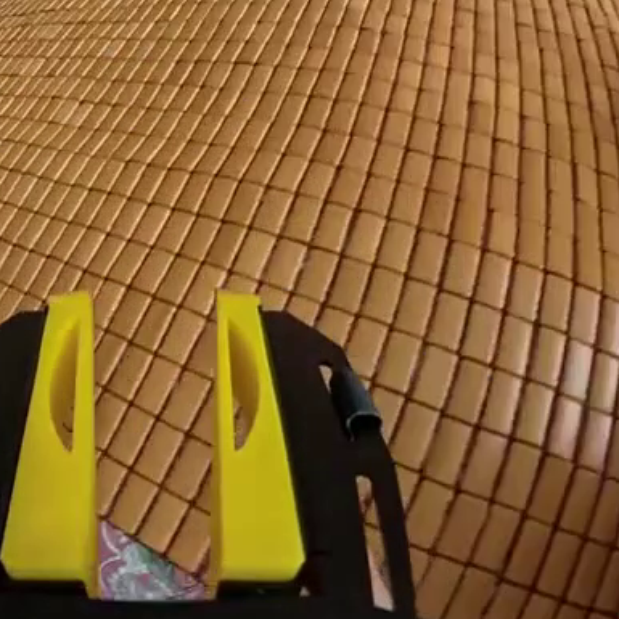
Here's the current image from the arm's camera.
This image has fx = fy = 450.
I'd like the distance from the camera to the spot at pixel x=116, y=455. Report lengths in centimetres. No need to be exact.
31 centimetres.
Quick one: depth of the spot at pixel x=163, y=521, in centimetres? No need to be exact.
29 centimetres.
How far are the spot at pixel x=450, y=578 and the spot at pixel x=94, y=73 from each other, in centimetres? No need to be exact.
65 centimetres.
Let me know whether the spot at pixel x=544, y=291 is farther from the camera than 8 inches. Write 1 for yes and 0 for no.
1
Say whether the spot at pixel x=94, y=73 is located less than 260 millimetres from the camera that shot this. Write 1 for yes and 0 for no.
0
